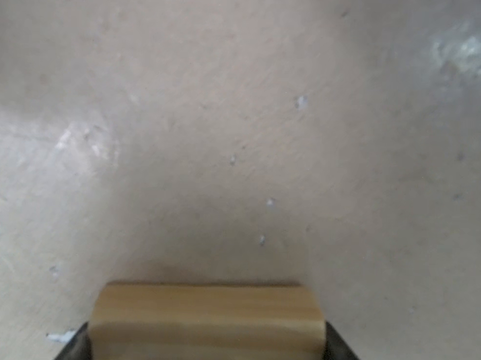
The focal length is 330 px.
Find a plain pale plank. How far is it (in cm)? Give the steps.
Location: (193, 348)
Edges: (92, 347), (323, 350)
Span in the image = √((323 - 92)² + (350 - 347)²) = 231 px
Physical span ≈ 5.9 cm
Depth = focal length · physical span / span in the image = 330 · 5.9 / 231 = 8.4 cm
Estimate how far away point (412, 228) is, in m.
0.091
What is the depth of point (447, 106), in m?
0.081
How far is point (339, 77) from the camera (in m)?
0.079
